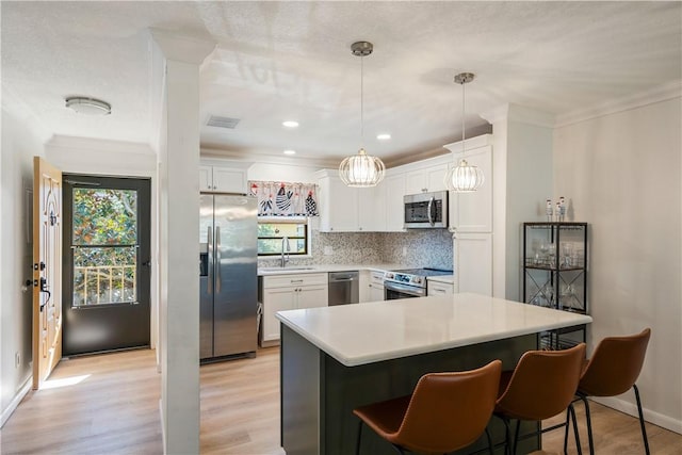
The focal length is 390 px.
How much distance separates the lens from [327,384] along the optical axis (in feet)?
6.32

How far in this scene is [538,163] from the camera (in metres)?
3.49

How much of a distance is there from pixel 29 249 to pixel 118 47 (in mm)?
2400

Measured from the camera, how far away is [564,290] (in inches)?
135

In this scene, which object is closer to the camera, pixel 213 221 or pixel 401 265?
pixel 213 221

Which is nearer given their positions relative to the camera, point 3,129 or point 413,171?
point 3,129

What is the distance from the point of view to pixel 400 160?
5.57 metres

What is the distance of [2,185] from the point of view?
114 inches

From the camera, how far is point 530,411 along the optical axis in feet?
5.83

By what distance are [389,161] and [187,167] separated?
4.04 meters

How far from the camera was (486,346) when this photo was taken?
2299 millimetres

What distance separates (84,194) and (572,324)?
4807 millimetres

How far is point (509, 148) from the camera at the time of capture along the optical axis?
3314 millimetres

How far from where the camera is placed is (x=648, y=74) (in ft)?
8.45

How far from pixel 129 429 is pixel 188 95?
7.74ft

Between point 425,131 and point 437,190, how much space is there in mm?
676

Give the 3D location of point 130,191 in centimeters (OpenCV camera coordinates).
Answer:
(-246, -42, 459)

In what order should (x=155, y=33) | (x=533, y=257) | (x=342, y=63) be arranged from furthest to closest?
(x=533, y=257) > (x=342, y=63) > (x=155, y=33)

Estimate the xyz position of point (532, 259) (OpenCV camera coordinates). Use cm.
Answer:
(164, 27, 337)

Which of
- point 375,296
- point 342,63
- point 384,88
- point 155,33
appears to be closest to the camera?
point 155,33

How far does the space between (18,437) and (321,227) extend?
3685 millimetres

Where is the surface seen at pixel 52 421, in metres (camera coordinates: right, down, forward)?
(-2.13, 1.43, 2.90)

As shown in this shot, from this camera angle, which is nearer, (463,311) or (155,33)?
(155,33)
